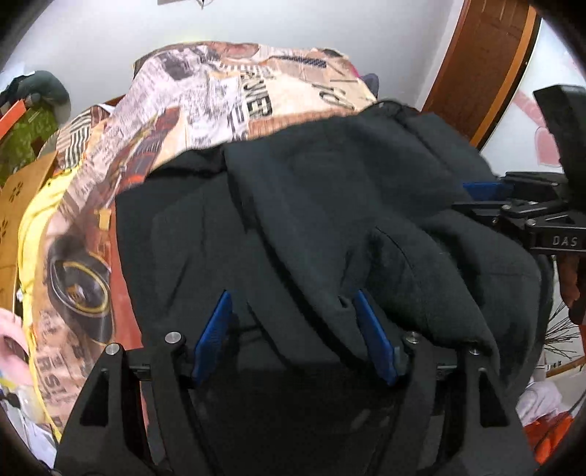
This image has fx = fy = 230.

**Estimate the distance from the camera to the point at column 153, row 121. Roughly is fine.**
From the look of it, the point at column 153, row 121 is 36 cm from the camera.

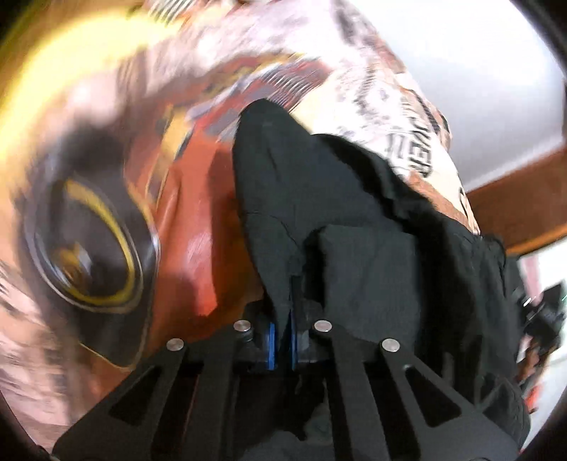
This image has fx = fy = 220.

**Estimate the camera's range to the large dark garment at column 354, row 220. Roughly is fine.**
In this image, the depth of the large dark garment at column 354, row 220 is roughly 16 cm.

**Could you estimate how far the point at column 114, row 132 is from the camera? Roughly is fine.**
The picture puts the point at column 114, row 132 at a depth of 10 cm.

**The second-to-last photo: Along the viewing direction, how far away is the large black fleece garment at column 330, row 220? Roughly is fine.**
From where the picture was taken, the large black fleece garment at column 330, row 220 is about 19 cm away.

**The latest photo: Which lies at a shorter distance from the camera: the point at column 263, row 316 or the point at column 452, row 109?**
Comparing the point at column 263, row 316 with the point at column 452, row 109, the nearer to the camera is the point at column 263, row 316.

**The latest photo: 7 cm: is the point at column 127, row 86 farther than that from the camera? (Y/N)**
Y

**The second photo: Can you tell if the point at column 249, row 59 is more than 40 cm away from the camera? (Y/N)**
N

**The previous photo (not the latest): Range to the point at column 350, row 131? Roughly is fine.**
The distance from the camera to the point at column 350, row 131 is 23 cm.

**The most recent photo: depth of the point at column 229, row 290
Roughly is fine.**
Looking through the camera, the point at column 229, row 290 is about 13 cm away.

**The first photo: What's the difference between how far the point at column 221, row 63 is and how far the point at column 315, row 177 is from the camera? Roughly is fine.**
Measured from the camera, the point at column 221, row 63 sits behind the point at column 315, row 177 by 24 cm.

